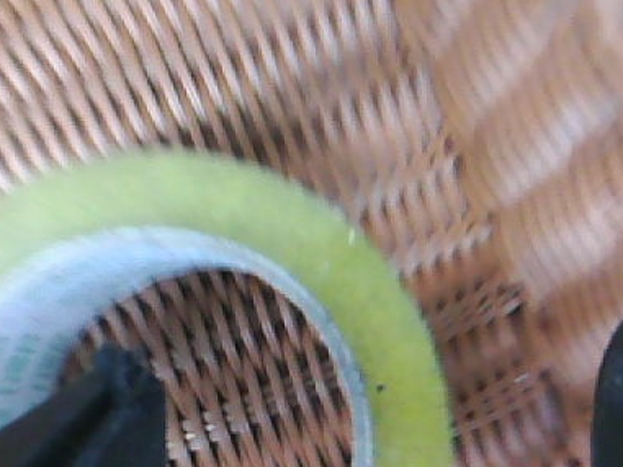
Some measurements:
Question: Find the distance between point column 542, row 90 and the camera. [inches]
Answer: 6.8 inches.

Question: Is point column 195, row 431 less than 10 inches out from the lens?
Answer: Yes.

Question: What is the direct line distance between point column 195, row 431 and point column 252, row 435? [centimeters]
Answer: 1.5 centimeters.

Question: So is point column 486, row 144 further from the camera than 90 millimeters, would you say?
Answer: Yes.

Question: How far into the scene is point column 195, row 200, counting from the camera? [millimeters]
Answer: 165 millimeters.

